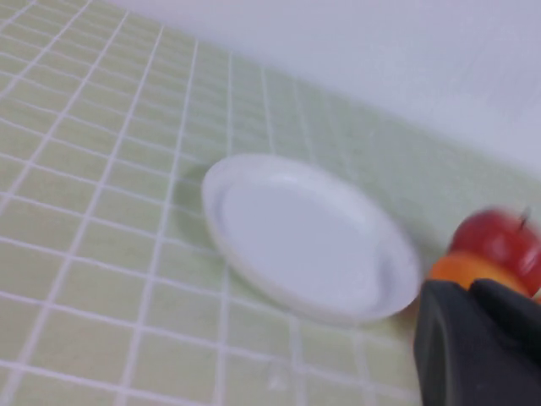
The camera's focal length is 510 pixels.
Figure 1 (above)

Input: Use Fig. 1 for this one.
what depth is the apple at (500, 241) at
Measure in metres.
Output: 0.370 m
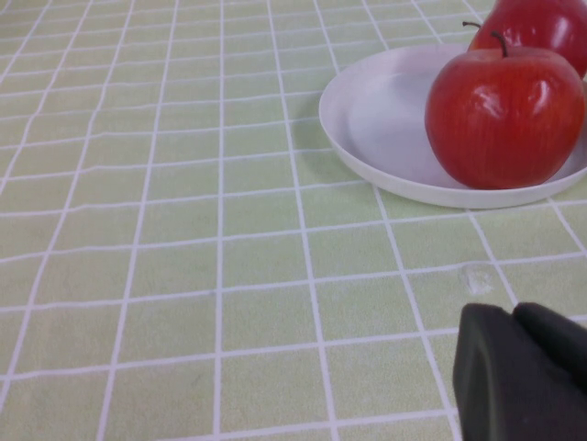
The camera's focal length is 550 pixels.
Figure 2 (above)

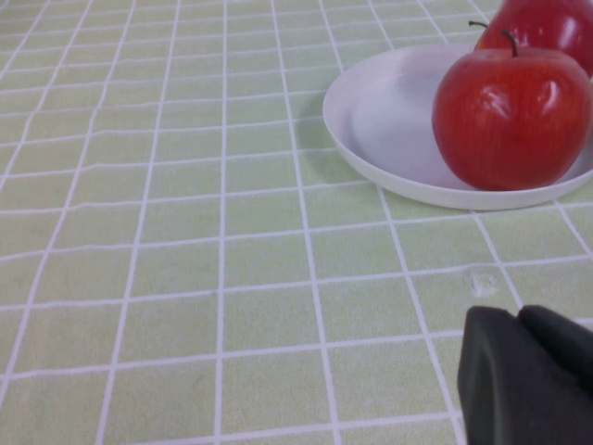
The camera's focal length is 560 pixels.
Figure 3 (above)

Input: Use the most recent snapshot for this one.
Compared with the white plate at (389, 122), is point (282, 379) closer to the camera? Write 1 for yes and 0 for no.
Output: 1
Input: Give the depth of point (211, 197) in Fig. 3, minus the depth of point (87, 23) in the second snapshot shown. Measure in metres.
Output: -0.227 m
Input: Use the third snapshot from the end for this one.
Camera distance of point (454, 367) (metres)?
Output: 0.076 m
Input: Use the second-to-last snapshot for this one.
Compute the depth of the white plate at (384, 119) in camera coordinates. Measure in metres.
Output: 0.396 m
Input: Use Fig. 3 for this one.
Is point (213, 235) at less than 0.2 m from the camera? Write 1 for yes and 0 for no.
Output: 0
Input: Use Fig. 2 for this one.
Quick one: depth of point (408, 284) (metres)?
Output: 0.283 m
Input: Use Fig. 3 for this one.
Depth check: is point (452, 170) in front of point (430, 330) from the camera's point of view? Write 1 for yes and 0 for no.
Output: 0
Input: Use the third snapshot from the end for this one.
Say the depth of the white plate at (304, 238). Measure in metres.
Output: 0.413 m
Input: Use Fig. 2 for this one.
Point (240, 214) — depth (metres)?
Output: 0.333 m
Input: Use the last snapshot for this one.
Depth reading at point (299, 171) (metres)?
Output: 0.360 m
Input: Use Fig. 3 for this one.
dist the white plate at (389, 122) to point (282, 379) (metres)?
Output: 0.216 m
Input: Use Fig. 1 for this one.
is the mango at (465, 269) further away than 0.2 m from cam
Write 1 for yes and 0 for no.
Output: 1
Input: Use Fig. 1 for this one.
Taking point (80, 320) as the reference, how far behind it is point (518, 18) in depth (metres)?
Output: 0.454 m
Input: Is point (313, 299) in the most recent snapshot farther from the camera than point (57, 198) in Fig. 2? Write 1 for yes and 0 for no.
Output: 0
